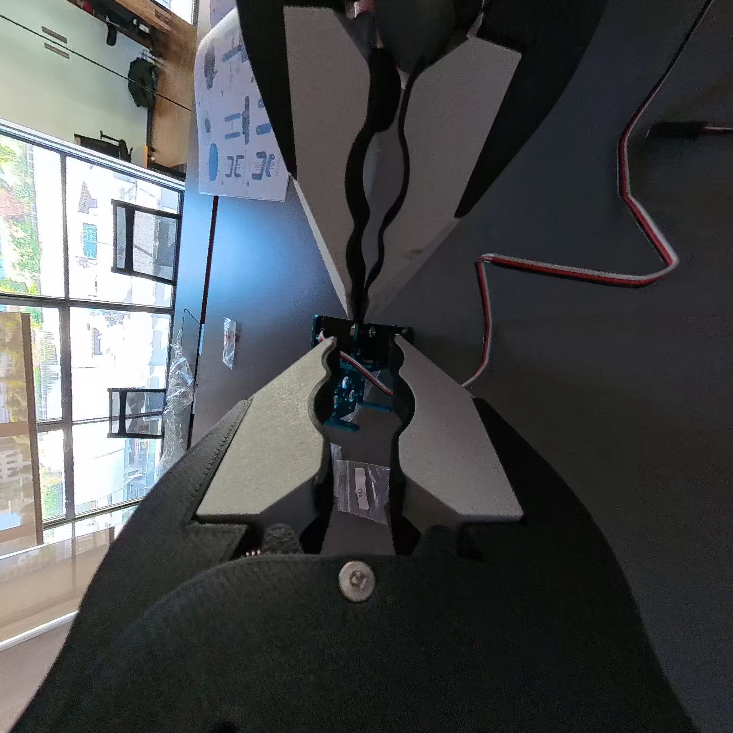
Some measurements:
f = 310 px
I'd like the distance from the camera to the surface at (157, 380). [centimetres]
Around 342.7 centimetres.
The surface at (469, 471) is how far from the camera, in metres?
Around 0.072 metres.
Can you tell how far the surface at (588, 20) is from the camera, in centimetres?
Around 7.1 centimetres.
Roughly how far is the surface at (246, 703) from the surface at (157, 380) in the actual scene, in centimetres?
Around 410.2 centimetres.
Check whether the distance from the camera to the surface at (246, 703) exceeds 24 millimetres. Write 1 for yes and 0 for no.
1
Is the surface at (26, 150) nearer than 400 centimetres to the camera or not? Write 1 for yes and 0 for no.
1
